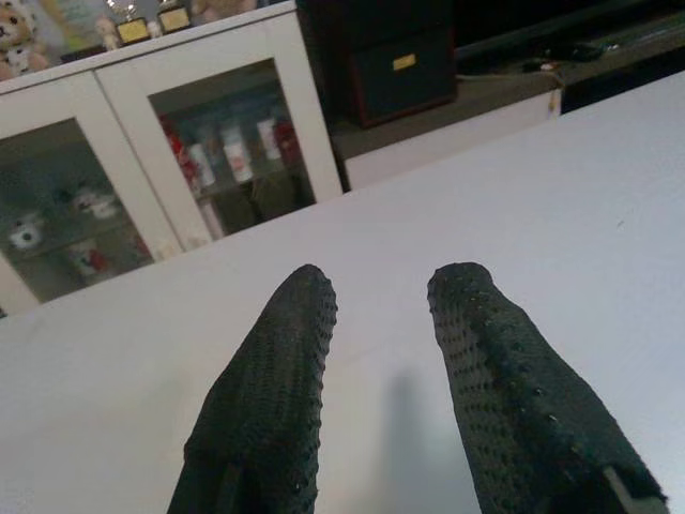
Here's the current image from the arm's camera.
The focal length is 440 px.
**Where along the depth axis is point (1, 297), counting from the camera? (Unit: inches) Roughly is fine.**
31

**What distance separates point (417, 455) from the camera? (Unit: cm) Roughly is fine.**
18

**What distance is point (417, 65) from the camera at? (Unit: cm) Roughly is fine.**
86

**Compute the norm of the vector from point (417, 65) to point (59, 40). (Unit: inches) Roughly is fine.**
28

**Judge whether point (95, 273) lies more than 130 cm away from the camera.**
no

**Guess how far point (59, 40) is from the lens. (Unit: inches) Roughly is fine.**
34

